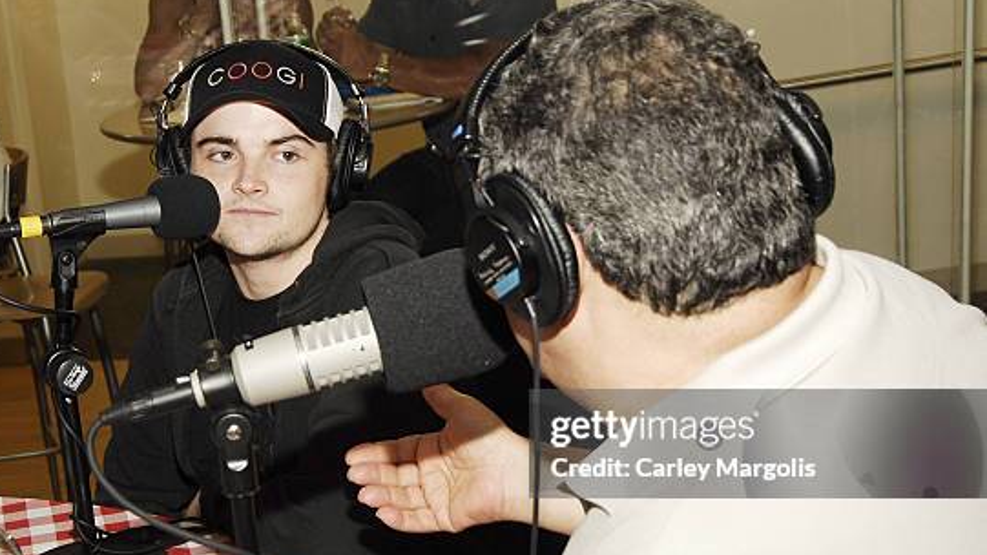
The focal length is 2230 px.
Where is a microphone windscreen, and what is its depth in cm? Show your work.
Position in the image: (433, 324)
Edges: (371, 276), (495, 366)
Size in pixels = √((495 − 371)² + (366 − 276)²) = 153 px
True size ≈ 10.0 cm
Depth = focal length × true size / size in pixels = 2230 × 10.0 / 153 = 145.8 cm
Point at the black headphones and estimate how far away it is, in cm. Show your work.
Position in the image: (540, 234)
Edges: (467, 230), (829, 139)
Size in pixels = √((829 − 467)² + (230 − 139)²) = 373 px
True size ≈ 23.0 cm
Depth = focal length × true size / size in pixels = 2230 × 23.0 / 373 = 137.5 cm
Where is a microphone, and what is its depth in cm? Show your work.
Position in the image: (356, 344)
Edges: (101, 417), (495, 307)
Size in pixels = √((495 − 101)² + (417 − 307)²) = 409 px
True size ≈ 26.5 cm
Depth = focal length × true size / size in pixels = 2230 × 26.5 / 409 = 144.5 cm
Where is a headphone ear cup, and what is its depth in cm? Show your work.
Position in the image: (522, 251)
Edges: (488, 179), (559, 322)
Size in pixels = √((559 − 488)² + (322 − 179)²) = 160 px
True size ≈ 9.7 cm
Depth = focal length × true size / size in pixels = 2230 × 9.7 / 160 = 135.2 cm
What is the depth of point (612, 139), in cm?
131.5
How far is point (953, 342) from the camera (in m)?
1.421
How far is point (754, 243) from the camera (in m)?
1.336
